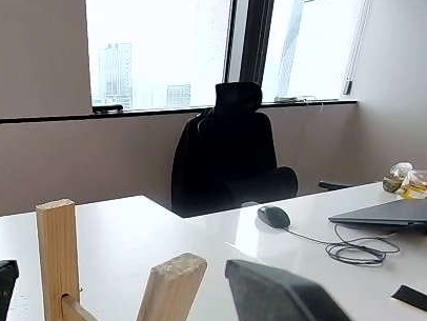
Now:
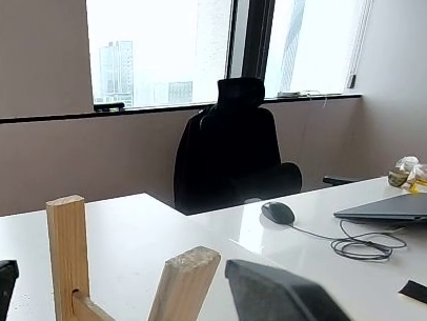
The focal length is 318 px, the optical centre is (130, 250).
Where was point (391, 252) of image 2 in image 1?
[385, 256]
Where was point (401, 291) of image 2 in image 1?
[394, 295]
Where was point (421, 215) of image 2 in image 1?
[414, 220]
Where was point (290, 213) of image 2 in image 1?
[286, 217]
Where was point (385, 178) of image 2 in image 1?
[380, 183]
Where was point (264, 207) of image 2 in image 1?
[260, 211]
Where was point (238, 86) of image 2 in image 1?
[235, 91]
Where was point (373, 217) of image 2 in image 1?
[368, 222]
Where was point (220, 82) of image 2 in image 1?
[218, 86]
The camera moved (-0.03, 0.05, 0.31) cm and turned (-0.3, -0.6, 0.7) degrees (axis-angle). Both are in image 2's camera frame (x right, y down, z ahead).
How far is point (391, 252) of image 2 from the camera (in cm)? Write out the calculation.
Match in image 1: (385, 256)
Lens distortion: small
Without the rotation = (385, 256) rotated by (0.3, 0.6, -0.7) degrees = (391, 251)
Disparity in y = 251 - 252 = -1 px, too small to triangulate
Estimated depth ≈ 65.3 cm
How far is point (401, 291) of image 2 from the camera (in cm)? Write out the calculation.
Match in image 1: (394, 295)
Lens distortion: small
Without the rotation = (394, 295) rotated by (0.3, 0.6, -0.7) degrees = (400, 290)
Disparity in x = 400 - 401 = -1 px, too small to triangulate
Estimated depth ≈ 53.5 cm
